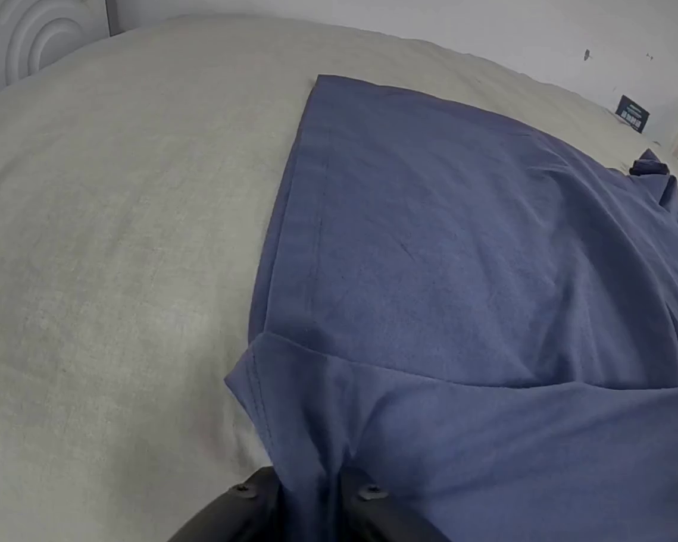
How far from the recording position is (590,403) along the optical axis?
149 millimetres

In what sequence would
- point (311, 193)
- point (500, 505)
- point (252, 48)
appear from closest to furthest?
point (500, 505) → point (311, 193) → point (252, 48)

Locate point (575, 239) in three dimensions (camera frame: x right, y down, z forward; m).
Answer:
(0.203, -0.034, 0.247)

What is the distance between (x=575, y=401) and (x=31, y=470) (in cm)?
26.1

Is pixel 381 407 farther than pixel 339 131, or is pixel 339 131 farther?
pixel 339 131

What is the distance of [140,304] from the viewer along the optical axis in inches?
5.18

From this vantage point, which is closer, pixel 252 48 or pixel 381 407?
pixel 381 407

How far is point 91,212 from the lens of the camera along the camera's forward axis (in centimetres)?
16.6

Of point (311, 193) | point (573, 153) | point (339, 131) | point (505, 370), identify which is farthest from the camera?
point (573, 153)

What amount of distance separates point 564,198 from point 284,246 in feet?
0.898

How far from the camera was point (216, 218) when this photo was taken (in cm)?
17.2

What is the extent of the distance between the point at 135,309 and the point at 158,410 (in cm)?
4.9

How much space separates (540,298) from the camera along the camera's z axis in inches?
7.89

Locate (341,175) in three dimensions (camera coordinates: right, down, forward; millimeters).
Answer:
(3, -66, 227)

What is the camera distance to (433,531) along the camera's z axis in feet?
0.228

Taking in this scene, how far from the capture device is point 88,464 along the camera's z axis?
8.5 cm

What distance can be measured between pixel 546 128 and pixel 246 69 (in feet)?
1.318

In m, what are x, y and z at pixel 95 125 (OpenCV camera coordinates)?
(-0.216, -0.144, 0.241)

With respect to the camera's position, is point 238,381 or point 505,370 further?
point 505,370

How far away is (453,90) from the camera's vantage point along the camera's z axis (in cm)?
40.9

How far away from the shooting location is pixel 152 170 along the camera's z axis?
0.647ft

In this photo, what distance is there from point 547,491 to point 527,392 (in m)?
0.053

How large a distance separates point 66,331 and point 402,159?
24.3 cm
